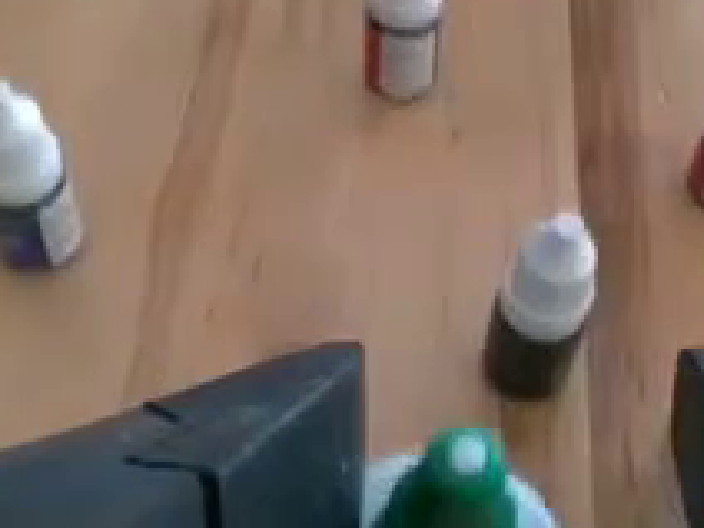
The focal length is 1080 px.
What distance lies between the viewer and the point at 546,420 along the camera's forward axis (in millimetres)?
227

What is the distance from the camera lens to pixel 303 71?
28.5 centimetres

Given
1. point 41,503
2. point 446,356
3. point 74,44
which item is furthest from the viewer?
point 74,44

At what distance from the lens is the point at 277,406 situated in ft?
0.278

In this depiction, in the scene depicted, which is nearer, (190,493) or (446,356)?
(190,493)

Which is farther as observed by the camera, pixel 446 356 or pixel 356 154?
pixel 356 154

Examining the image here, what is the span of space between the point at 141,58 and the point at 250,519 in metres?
0.233

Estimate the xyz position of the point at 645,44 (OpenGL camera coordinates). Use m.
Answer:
(0.083, 0.062, -0.294)

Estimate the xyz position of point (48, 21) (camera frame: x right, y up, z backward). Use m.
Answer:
(-0.082, 0.066, -0.294)

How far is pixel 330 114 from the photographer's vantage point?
0.905 ft

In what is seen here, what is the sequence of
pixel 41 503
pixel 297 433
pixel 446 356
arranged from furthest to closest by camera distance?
pixel 446 356, pixel 297 433, pixel 41 503

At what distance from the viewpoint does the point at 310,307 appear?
242 millimetres

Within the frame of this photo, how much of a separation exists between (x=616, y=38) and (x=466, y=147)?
61mm

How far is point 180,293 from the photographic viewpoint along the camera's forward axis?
24.4 cm

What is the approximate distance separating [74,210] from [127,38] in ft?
0.216

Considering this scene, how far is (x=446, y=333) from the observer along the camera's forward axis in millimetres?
239

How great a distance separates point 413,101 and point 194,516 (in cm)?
22.5

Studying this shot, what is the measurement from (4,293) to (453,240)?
10.2 cm

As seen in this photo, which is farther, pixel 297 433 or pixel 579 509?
pixel 579 509

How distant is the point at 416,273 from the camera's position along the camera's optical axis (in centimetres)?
24.8

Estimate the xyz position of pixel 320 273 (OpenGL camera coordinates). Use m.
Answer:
(-0.007, -0.002, -0.248)

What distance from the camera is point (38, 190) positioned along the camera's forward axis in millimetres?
227

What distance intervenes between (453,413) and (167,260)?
7.4cm
